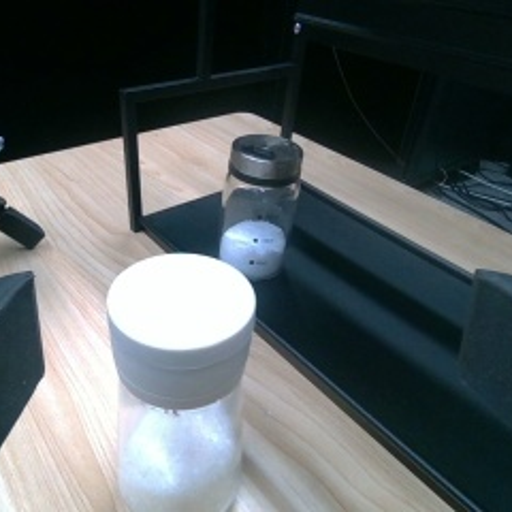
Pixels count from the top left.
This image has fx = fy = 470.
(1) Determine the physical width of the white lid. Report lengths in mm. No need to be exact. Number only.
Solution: 43
